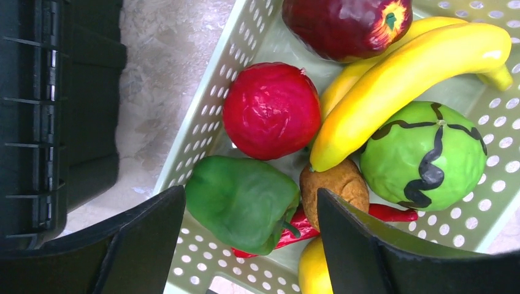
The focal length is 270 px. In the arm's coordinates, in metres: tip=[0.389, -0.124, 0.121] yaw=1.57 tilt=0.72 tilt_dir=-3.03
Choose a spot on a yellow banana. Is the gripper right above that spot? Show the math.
Yellow banana: pixel (463, 48)
Going straight down, the gripper lands at: (259, 174)
Offset right in the image ≈ 0.128 m
Offset up in the image ≈ 0.084 m
Image right, in the arm's axes = (cos(yaw), sin(yaw)) = (cos(1.57), sin(1.57)) = (0.001, 1.000)
Image up, in the arm's axes = (-sin(yaw), cos(yaw)) = (-1.000, 0.001)
Move = offset right * image right + offset up * image up = 0.128 * (0.001, 1.000) + 0.084 * (-1.000, 0.001) = (-0.084, 0.128) m
Target = tip + move = (0.389, -0.124) + (-0.084, 0.128) = (0.305, 0.004) m
Distance to move = sqrt((-0.084)^2 + 0.128^2) = 0.153 m
Lined up (within 0.02 m)? 0.153 >= 0.02, so no
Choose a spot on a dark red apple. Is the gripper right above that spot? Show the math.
Dark red apple: pixel (347, 30)
Going straight down, the gripper lands at: (259, 174)
Offset right in the image ≈ 0.056 m
Offset up in the image ≈ 0.094 m
Image right, in the arm's axes = (cos(yaw), sin(yaw)) = (cos(1.57), sin(1.57)) = (0.001, 1.000)
Image up, in the arm's axes = (-sin(yaw), cos(yaw)) = (-1.000, 0.001)
Move = offset right * image right + offset up * image up = 0.056 * (0.001, 1.000) + 0.094 * (-1.000, 0.001) = (-0.094, 0.056) m
Target = tip + move = (0.389, -0.124) + (-0.094, 0.056) = (0.295, -0.068) m
Distance to move = sqrt((-0.094)^2 + 0.056^2) = 0.109 m
Lined up (within 0.02 m)? 0.109 >= 0.02, so no
